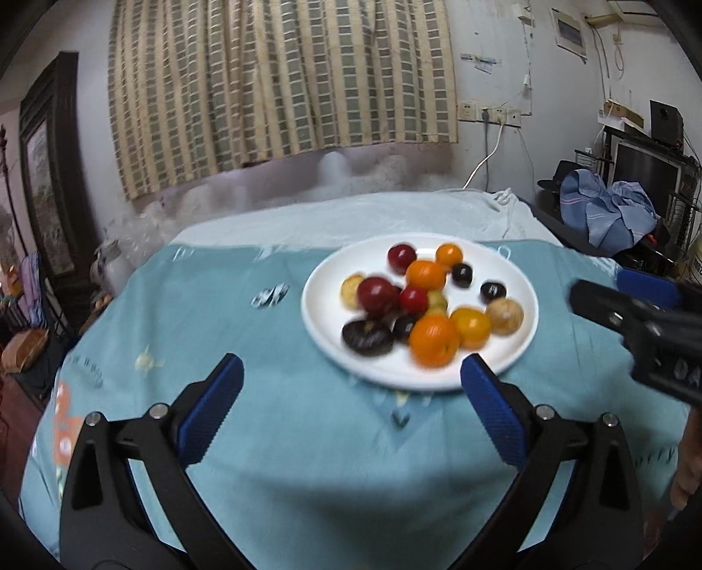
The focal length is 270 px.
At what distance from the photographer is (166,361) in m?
0.246

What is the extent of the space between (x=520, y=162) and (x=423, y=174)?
50.4cm

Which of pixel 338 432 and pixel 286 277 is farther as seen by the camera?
pixel 286 277

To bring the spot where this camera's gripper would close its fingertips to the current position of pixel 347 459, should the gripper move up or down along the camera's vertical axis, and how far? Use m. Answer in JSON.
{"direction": "down", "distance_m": 0.097}

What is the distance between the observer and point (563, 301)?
23.9cm

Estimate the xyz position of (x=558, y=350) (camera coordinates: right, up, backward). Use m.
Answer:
(0.206, -0.072, -0.202)

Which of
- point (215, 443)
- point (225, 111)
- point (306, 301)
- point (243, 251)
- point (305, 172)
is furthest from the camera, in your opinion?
point (305, 172)

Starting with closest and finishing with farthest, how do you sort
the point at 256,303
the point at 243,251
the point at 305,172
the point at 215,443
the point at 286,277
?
the point at 215,443 → the point at 256,303 → the point at 286,277 → the point at 243,251 → the point at 305,172

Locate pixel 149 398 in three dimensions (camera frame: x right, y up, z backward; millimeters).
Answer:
(-199, -119, -191)

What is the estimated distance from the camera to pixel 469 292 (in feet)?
0.990

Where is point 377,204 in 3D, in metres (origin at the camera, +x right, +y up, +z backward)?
(0.057, 0.159, -0.572)

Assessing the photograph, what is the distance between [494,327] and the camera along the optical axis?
23.1cm

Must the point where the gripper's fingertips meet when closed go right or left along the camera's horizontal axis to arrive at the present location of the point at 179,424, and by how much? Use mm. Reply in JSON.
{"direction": "left", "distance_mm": 51}

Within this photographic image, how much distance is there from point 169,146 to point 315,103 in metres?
0.629

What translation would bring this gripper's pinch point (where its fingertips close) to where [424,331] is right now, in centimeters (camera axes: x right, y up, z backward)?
(5.8, -0.7, -7.6)

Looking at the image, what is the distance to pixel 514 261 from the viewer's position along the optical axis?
0.328 meters

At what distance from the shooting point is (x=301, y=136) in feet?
2.736

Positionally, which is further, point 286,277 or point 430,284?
point 286,277

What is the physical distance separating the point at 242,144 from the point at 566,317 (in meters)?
0.961

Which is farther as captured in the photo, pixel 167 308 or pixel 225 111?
pixel 225 111

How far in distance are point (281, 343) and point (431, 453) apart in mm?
179

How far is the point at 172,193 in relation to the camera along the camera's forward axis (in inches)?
38.76

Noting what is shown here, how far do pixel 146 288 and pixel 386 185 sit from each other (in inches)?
37.72

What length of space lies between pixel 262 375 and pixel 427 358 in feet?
0.498

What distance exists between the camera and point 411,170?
1.045 meters

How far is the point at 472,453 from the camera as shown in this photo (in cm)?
15.3

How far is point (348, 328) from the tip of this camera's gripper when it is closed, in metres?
0.109
